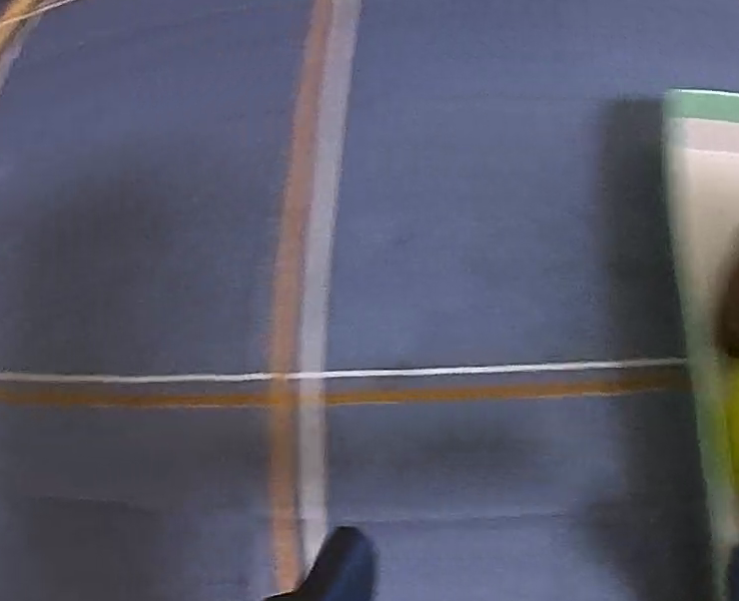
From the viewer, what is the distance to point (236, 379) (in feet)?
0.64

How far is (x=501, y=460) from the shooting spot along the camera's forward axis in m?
0.17

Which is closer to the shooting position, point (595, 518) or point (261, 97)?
point (595, 518)

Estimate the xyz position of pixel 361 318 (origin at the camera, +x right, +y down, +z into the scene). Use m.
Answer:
(-0.002, 0.006, 0.195)

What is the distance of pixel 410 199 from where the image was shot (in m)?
0.21

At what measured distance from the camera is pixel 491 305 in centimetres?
19.1

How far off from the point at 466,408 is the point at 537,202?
0.08 metres

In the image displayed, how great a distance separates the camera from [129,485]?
18.5cm

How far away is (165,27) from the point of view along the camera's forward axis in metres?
0.27

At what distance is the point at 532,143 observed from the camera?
21.3 cm

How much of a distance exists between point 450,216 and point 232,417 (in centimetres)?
9.6

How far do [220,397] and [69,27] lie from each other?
24.7 cm

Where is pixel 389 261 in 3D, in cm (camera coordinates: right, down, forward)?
(0.6, -1.3, 20.2)

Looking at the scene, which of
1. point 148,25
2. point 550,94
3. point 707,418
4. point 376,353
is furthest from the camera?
point 148,25

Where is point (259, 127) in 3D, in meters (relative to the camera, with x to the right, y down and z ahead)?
(-0.046, -0.067, 0.234)

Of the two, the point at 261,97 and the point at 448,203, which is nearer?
the point at 448,203

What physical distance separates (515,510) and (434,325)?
0.203 feet

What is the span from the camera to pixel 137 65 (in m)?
0.27

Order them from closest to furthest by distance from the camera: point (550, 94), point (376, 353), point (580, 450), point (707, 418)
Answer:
point (707, 418) → point (580, 450) → point (376, 353) → point (550, 94)

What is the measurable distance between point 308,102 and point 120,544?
0.17 metres

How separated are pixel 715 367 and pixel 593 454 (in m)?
0.05

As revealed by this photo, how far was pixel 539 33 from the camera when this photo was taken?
0.773 feet

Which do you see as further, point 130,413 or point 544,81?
point 544,81
